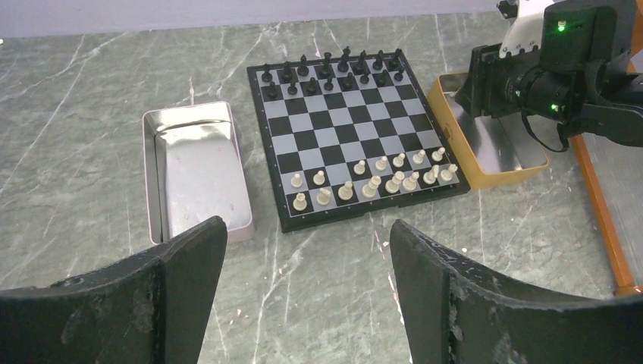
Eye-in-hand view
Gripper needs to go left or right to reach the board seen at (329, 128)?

right

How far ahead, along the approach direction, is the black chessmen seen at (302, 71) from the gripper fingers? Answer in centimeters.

40.2

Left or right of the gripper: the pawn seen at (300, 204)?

left

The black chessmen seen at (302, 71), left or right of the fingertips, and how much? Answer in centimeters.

left by 2.8

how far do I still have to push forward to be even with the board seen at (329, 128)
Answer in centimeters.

29.9

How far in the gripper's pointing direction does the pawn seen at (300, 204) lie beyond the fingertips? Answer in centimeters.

17.1

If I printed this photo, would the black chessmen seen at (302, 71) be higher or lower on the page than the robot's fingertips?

higher

